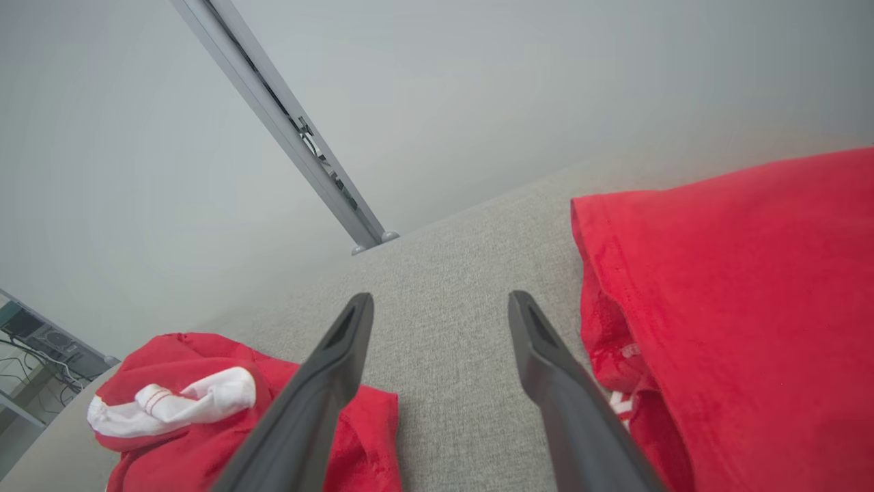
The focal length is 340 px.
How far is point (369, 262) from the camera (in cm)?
38.2
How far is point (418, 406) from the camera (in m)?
0.20
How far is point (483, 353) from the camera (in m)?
0.21
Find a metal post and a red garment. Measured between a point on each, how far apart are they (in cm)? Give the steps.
Metal post: pixel (214, 19), depth ~ 48.9 cm
Red garment: pixel (726, 306), depth ~ 12.6 cm
Difference in the image plane ~ 59.3 cm
Depth difference = 48.9 - 12.6 = 36.3 cm
Distance = sqrt(difference in the image plane**2 + depth difference**2) = sqrt(59.3**2 + 36.3**2) = 69.5 cm
